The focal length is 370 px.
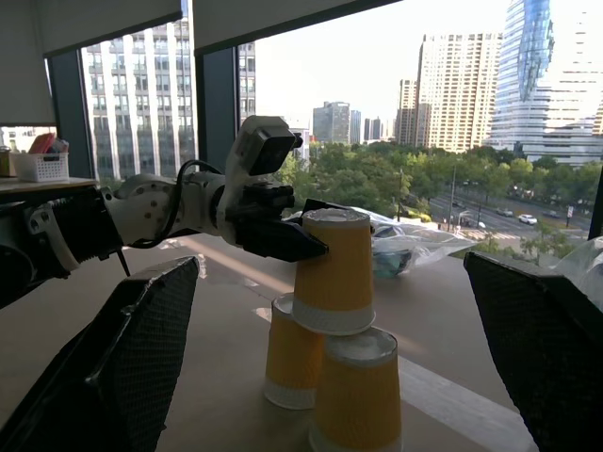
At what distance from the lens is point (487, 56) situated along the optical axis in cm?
90.1

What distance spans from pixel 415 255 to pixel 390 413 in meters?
0.353

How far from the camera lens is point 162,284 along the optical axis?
0.257 feet

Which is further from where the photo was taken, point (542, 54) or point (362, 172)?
point (362, 172)

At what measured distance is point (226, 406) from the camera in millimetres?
326

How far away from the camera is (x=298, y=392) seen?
1.046ft

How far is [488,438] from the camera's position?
0.953 ft

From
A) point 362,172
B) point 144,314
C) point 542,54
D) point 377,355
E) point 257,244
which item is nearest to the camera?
point 144,314

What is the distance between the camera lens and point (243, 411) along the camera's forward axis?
0.320m

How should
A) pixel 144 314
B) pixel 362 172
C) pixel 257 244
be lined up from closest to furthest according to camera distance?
pixel 144 314 < pixel 257 244 < pixel 362 172

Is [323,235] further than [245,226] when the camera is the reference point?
No

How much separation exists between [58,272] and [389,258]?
17.71 inches

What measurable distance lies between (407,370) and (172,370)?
0.346m

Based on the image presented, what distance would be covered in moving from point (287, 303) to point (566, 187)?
82.4 centimetres

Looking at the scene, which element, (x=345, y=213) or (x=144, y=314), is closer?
(x=144, y=314)

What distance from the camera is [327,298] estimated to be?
0.273 metres

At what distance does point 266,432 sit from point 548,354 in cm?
27.8

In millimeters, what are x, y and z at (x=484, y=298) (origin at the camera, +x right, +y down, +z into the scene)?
(47, 18, 92)

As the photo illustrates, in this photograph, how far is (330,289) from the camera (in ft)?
0.892

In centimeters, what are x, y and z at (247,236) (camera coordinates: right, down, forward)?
(-4.1, 0.9, 31.2)

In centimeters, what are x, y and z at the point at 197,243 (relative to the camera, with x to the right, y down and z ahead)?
(-21.1, 3.7, 79.7)

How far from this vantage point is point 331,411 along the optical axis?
26.1 centimetres

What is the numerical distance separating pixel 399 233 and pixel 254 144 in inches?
15.46
